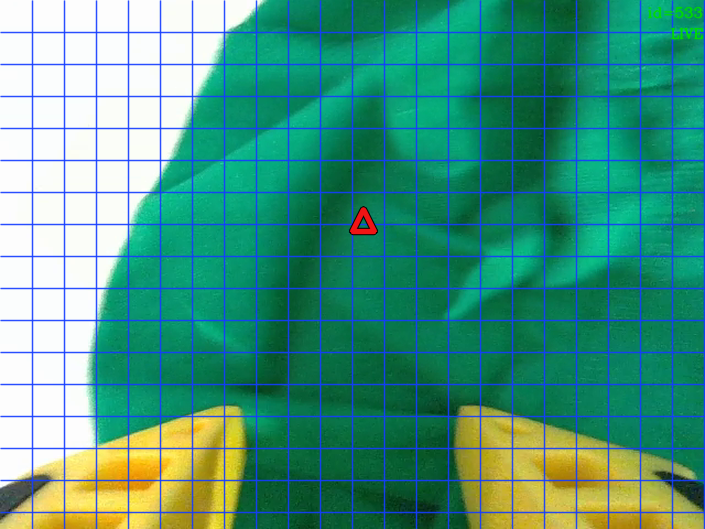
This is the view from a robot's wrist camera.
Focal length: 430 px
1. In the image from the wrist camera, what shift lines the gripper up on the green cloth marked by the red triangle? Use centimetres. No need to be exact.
right by 0 centimetres and up by 4 centimetres
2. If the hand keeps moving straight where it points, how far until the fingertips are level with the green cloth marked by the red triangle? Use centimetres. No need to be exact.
~2 centimetres
